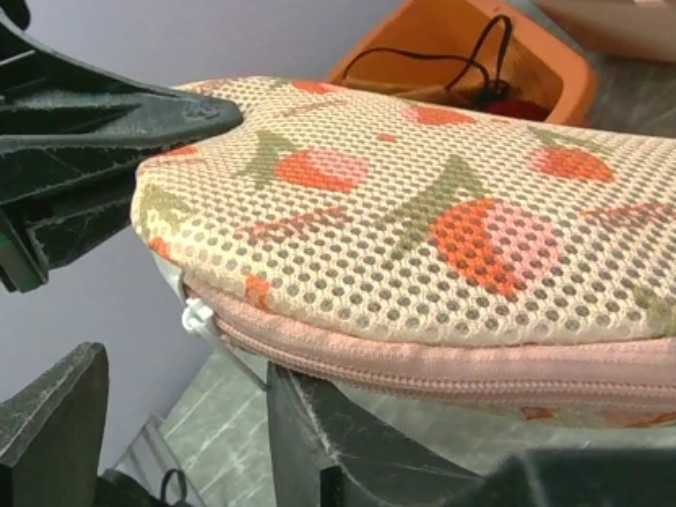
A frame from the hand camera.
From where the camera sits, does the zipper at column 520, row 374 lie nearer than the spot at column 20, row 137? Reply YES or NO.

YES

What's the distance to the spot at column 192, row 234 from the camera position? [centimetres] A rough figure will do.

16cm

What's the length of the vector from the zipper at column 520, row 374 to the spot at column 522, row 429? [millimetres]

339mm

